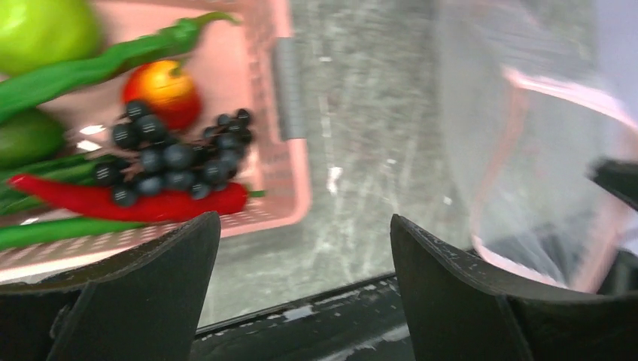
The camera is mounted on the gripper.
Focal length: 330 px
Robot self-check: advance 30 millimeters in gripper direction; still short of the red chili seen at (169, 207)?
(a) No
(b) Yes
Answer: b
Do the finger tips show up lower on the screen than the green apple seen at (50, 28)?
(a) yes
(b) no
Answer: a
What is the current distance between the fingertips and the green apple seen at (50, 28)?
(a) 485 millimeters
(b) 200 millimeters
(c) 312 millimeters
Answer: b
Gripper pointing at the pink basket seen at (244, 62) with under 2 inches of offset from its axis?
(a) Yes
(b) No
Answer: b
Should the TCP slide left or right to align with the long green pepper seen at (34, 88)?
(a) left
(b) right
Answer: a
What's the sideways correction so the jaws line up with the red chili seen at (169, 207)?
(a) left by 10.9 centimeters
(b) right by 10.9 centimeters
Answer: a
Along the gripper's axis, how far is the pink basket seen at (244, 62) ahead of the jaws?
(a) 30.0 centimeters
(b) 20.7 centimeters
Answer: b
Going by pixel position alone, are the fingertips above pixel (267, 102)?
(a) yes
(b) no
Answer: b
